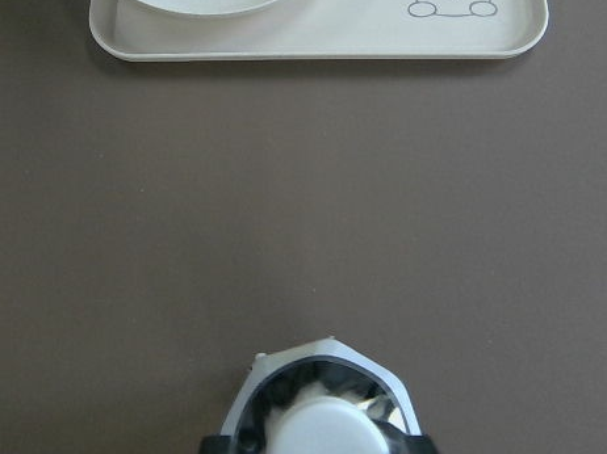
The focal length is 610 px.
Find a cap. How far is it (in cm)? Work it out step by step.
Position in the image: (323, 428)
Edges: (275, 424), (376, 424)
Span in the image = 376 − 275 = 101 px
Physical span ≈ 3.2 cm
Depth = focal length × physical span ÷ span in the image = 610 × 3.2 ÷ 101 = 19.3 cm
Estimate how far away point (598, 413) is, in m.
0.331
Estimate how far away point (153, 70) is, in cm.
41.4
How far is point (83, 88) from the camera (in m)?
0.411
